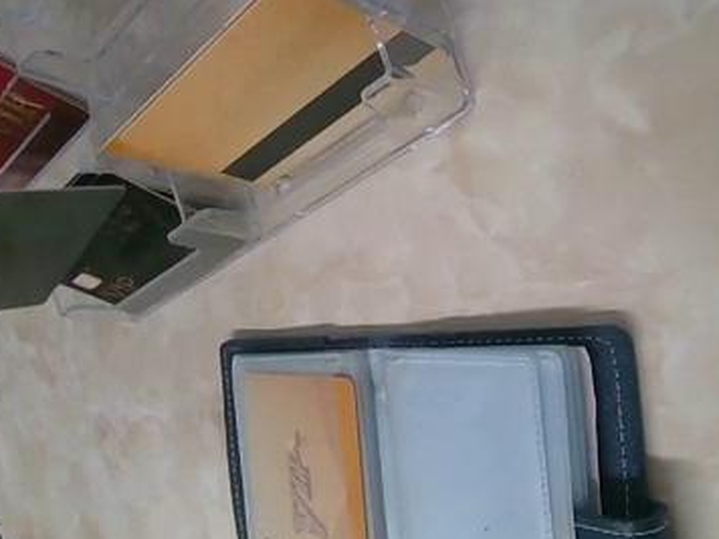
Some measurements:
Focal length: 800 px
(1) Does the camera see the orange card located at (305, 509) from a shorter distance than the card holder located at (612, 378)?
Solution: Nope.
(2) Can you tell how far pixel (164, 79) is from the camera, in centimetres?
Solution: 22
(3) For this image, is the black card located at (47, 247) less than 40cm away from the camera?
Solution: Yep.
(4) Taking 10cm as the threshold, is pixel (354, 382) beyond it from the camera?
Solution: Yep.
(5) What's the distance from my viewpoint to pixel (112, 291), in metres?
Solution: 0.32
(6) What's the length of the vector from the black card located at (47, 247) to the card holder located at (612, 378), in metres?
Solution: 0.18
